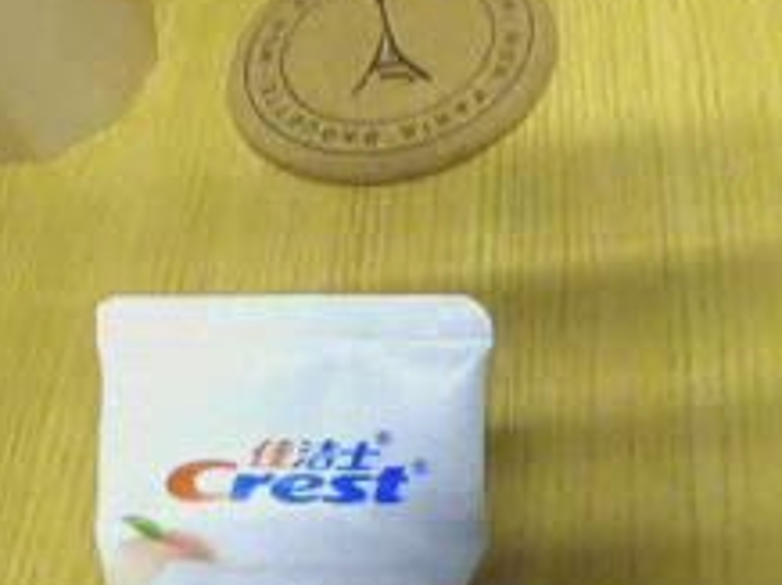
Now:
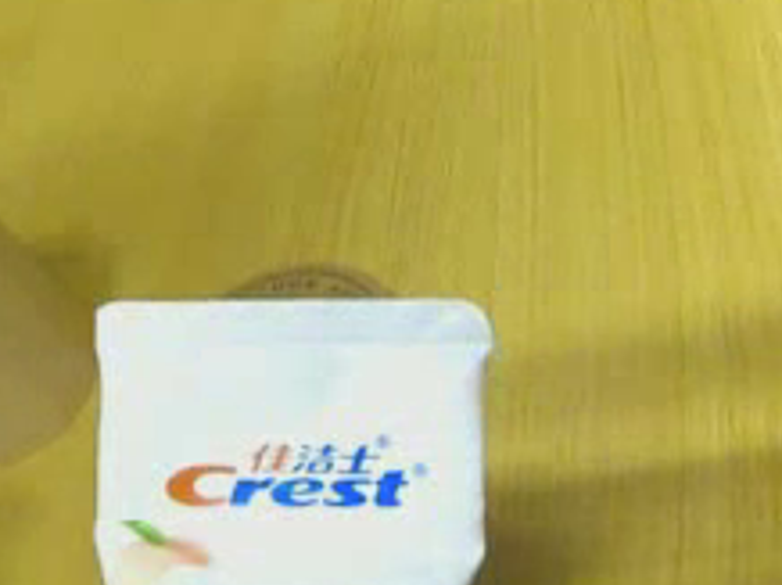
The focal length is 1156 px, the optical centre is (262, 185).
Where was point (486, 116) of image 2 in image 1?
out of view
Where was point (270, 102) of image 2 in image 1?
out of view
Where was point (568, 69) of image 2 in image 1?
out of view
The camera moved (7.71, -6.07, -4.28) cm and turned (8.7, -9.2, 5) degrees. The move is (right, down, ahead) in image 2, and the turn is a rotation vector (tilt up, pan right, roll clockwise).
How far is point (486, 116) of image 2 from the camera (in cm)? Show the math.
Match in image 1: out of view, so can't triangulate
Estimated depth ≈ 39.0 cm
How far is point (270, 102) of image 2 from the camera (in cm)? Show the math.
Match in image 1: out of view, so can't triangulate
Estimated depth ≈ 46.1 cm
